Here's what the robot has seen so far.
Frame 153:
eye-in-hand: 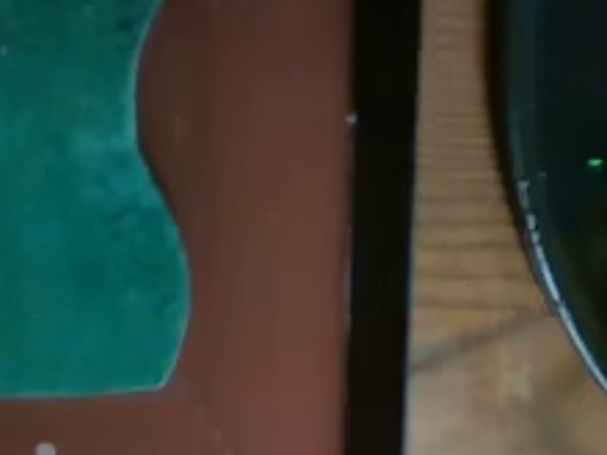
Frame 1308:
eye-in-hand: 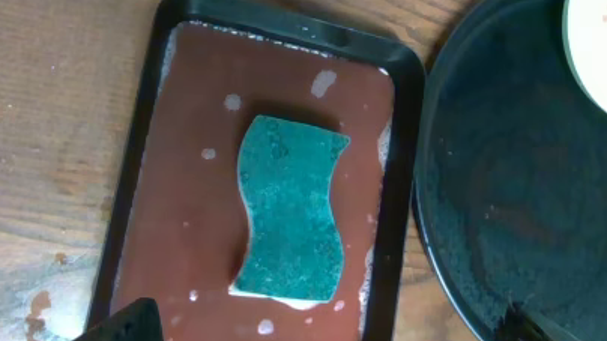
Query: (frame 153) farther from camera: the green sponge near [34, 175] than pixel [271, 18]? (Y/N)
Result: N
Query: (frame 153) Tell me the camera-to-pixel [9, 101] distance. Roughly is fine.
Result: 25 cm
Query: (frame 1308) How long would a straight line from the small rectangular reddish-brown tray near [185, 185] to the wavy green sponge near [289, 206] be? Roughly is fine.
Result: 7 cm
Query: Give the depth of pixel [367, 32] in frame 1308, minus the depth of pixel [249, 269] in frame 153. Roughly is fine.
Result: 9 cm
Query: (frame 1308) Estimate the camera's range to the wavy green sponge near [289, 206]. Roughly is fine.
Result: 32 cm
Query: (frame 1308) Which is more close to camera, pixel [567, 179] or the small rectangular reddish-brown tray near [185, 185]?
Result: The small rectangular reddish-brown tray near [185, 185]
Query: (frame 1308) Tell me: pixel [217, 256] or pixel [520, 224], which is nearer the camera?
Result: Pixel [217, 256]
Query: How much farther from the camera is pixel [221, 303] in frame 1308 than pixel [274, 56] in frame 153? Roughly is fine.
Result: 5 cm
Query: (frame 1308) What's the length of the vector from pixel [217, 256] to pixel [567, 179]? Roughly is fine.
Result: 30 cm
